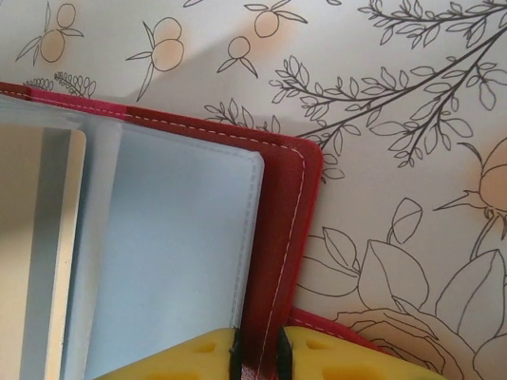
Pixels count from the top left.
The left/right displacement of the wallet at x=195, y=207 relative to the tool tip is 1.7 cm to the left.
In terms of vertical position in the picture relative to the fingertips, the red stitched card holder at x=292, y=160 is further up.
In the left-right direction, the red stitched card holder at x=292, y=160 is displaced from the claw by 0.8 cm to the right.
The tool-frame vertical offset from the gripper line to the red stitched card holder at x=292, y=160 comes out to 4.3 cm up.
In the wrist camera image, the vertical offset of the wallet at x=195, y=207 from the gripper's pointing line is 3.0 cm up.
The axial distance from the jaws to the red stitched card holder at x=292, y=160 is 1.7 cm.
